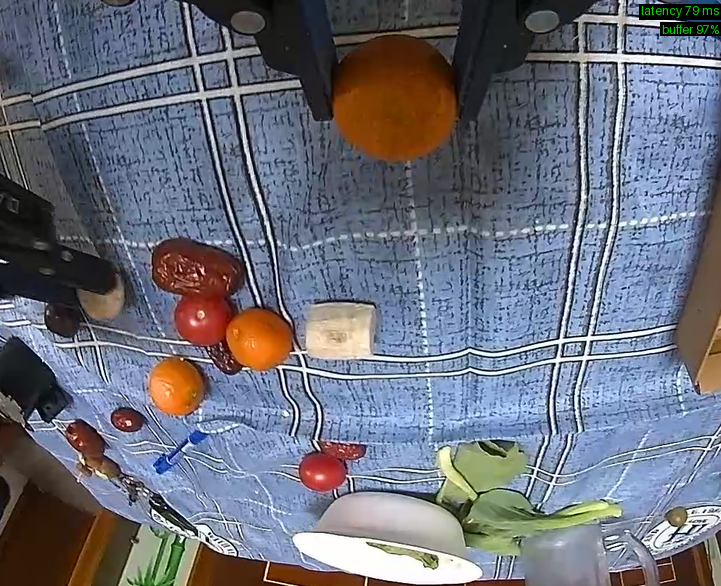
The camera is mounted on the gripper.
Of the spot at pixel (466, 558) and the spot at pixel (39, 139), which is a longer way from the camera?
The spot at pixel (466, 558), I'd say.
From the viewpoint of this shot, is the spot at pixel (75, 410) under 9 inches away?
No.
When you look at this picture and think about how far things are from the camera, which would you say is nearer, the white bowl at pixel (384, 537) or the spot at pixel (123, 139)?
The spot at pixel (123, 139) is closer.
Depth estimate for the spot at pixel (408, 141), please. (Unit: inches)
I'd estimate 4.1 inches.
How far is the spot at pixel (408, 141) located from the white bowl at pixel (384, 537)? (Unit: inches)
Best guess: 10.7 inches.
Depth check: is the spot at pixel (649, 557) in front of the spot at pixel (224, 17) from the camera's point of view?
No.
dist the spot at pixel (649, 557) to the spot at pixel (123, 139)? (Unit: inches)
About 19.5 inches.
